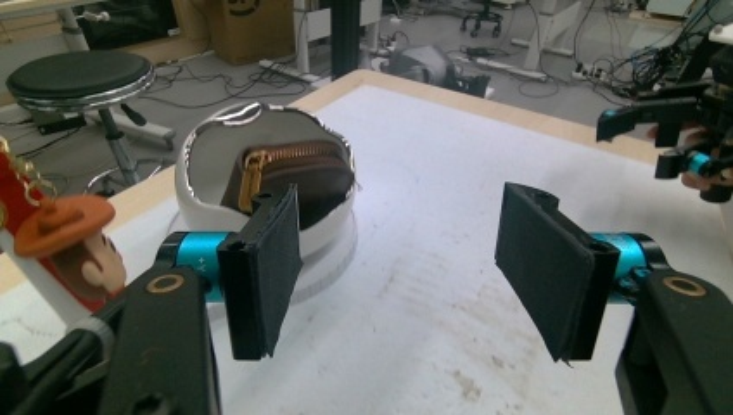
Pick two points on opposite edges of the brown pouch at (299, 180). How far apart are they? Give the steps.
True span ≈ 7.9 cm
Endpoints: (235, 163), (347, 193)
Span in pixels = sqrt((347 - 235)^2 + (193 - 163)^2) = 116 px
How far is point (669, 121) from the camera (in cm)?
34.3
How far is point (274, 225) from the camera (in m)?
0.085
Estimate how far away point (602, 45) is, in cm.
288.3
